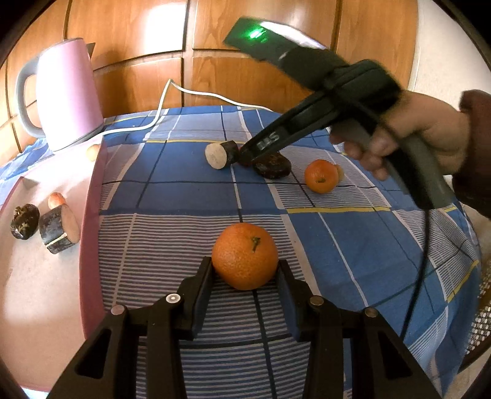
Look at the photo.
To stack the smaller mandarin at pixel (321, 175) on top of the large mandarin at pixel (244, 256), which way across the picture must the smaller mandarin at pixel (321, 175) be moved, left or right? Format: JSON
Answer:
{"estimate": "left"}
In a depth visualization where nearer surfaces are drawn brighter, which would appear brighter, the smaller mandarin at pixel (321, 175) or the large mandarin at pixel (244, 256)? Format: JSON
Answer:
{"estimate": "the large mandarin"}
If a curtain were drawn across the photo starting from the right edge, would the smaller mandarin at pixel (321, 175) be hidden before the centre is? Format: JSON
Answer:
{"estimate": "yes"}
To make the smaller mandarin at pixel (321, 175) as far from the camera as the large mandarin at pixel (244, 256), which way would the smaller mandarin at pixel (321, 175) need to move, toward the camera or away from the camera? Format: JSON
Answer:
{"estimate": "toward the camera"}
